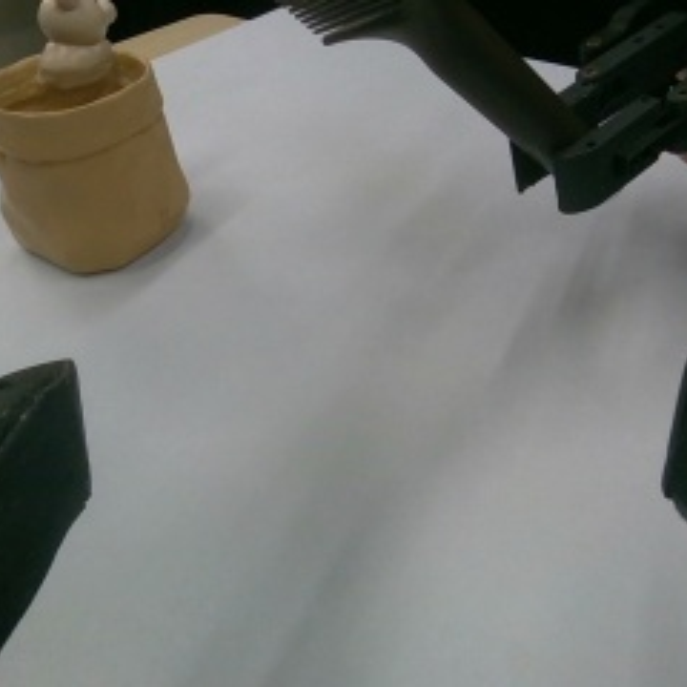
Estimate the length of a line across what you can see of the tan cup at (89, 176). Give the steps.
Actual size: about 8.6 cm
Endpoints: (61, 92), (120, 269)
Size in pixels = sqrt((120 - 61)^2 + (269 - 92)^2) = 187 px
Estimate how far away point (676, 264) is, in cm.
30.4
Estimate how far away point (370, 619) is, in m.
0.175
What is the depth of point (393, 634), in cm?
17.2
